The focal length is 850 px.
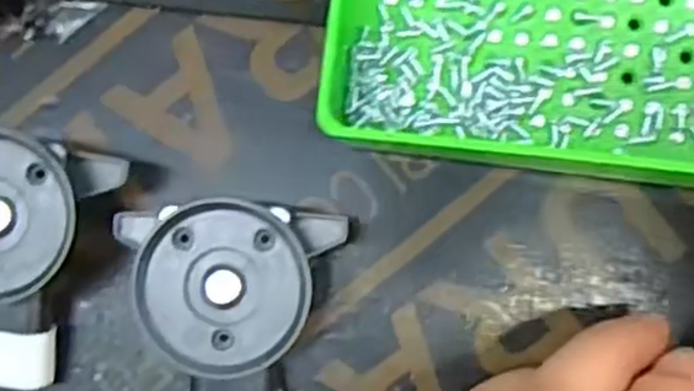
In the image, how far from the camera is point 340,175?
234 millimetres

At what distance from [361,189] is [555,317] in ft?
0.21

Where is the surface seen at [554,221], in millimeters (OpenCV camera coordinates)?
(56, 7, 231)

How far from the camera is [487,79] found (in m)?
0.22

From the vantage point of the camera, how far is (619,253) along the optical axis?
23.0 centimetres

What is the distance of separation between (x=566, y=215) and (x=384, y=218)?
0.05m

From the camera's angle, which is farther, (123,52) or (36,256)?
(123,52)

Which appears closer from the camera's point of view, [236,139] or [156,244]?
[156,244]

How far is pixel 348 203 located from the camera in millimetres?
234

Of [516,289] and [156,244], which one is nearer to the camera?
[156,244]

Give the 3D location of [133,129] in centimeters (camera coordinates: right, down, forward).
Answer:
(-6.0, -1.8, 24.0)

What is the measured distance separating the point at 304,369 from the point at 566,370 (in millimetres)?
75

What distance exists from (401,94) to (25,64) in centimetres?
10.6

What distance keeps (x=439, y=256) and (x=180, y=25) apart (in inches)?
3.83

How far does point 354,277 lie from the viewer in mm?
234

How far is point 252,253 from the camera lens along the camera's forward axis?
0.682 ft

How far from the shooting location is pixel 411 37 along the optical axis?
0.731ft

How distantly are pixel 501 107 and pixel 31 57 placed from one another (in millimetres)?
131

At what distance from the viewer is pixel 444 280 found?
23.4cm

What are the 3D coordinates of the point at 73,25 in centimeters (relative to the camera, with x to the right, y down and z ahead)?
(-7.7, -4.8, 24.1)

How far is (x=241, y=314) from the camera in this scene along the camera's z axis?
208 millimetres
